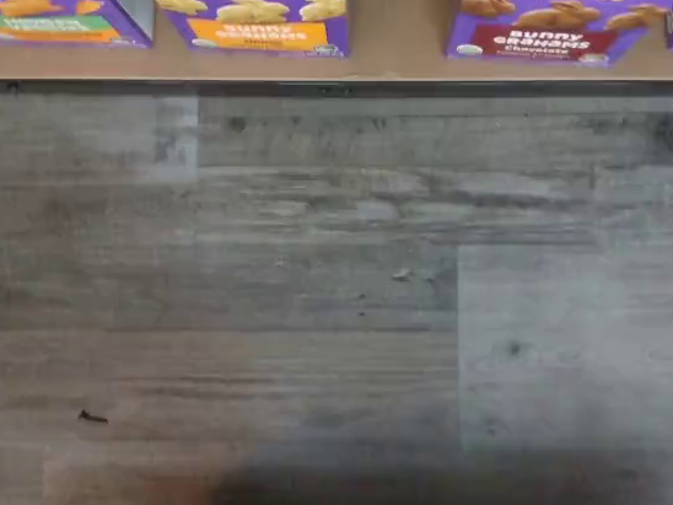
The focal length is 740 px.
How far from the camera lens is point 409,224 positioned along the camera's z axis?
2.282ft

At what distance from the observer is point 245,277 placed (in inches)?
27.48

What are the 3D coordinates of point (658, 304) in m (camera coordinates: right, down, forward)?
(0.293, 0.047, 0.682)

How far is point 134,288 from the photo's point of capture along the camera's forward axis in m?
0.702

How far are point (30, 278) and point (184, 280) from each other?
148 mm

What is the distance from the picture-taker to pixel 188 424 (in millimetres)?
691

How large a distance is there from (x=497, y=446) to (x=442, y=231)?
7.96 inches

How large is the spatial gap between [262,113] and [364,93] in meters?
0.099

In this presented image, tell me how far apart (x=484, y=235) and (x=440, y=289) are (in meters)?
0.065

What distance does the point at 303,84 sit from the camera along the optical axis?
2.126ft

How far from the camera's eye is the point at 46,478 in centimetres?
69.2

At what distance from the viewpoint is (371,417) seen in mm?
684

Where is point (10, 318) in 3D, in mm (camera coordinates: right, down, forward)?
(-310, 63, 704)

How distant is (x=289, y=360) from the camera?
69.1cm

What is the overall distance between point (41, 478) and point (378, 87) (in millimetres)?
484

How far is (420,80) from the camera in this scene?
0.640 metres

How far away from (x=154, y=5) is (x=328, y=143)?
0.196 m

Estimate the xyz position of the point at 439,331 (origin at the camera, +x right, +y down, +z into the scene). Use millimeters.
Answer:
(95, 73, 687)
